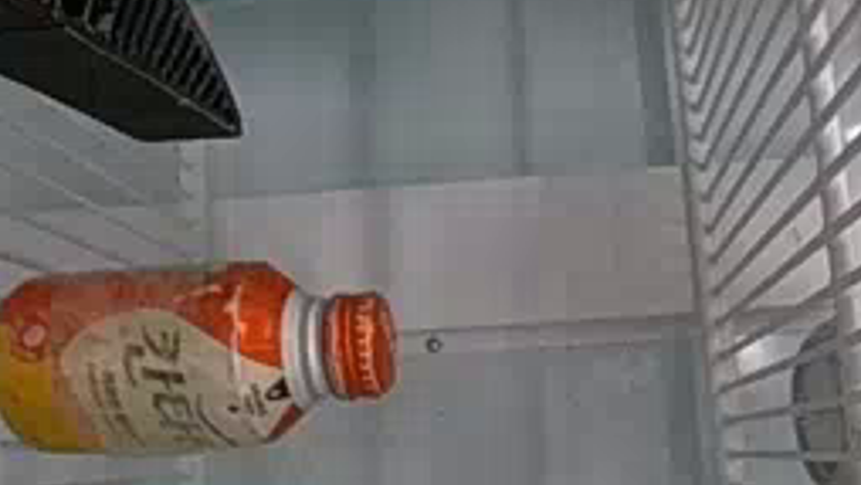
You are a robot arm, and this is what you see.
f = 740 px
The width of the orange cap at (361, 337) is 2 cm.
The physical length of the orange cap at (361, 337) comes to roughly 3 cm.
